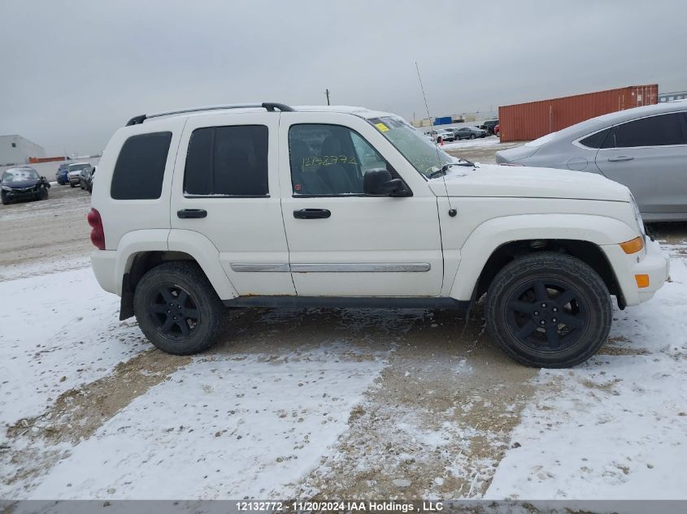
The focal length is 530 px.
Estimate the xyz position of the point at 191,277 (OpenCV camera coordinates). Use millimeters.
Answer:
(-1258, 168, 4406)

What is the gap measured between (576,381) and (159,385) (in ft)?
10.0

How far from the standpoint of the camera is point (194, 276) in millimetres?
4422

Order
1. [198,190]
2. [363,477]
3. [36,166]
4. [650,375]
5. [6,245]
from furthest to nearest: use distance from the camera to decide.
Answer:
[36,166]
[6,245]
[198,190]
[650,375]
[363,477]

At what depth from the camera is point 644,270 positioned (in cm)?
360

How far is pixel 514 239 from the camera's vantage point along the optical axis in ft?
11.9

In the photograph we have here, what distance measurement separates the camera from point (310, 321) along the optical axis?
17.0 feet

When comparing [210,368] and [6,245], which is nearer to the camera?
[210,368]

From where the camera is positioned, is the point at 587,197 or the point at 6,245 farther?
the point at 6,245

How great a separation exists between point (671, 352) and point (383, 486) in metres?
2.48

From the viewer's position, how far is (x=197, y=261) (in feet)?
14.6

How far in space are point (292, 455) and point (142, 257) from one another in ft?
7.74

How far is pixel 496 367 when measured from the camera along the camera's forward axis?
3895 millimetres

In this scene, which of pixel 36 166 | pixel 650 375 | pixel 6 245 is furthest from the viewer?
pixel 36 166

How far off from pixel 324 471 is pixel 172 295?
2283mm

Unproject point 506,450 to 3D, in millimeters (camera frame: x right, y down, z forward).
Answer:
(896, 1067, 2936)

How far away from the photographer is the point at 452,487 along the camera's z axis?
2.70 metres

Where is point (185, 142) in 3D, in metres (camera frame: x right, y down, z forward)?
(-1.28, -0.93, 4.32)

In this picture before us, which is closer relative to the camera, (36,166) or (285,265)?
(285,265)

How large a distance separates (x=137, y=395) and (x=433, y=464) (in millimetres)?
2355

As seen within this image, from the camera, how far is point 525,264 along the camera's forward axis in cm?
368

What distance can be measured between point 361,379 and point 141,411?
158 centimetres

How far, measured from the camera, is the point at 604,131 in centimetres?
684
